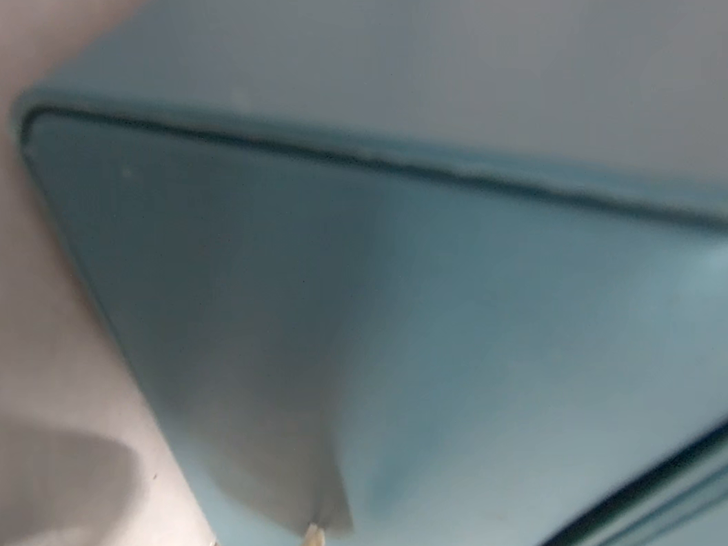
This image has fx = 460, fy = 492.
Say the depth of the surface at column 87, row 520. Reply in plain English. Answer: The z-distance from the camera to the surface at column 87, row 520 is 72 mm.
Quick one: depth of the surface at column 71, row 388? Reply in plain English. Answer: From the lens, the surface at column 71, row 388 is about 62 mm away.
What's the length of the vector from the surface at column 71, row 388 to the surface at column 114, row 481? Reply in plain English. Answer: From the surface at column 71, row 388 to the surface at column 114, row 481 it is 26 mm.
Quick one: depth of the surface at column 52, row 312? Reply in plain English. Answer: The camera depth at the surface at column 52, row 312 is 56 mm.
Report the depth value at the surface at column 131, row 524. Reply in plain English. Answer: The distance from the camera to the surface at column 131, row 524 is 87 mm.
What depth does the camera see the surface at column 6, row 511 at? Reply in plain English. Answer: Seen from the camera, the surface at column 6, row 511 lies at a depth of 53 mm.
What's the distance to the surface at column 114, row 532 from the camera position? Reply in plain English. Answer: The surface at column 114, row 532 sits 82 mm from the camera.
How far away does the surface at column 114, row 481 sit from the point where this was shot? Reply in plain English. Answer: Measured from the camera, the surface at column 114, row 481 is 78 mm away.
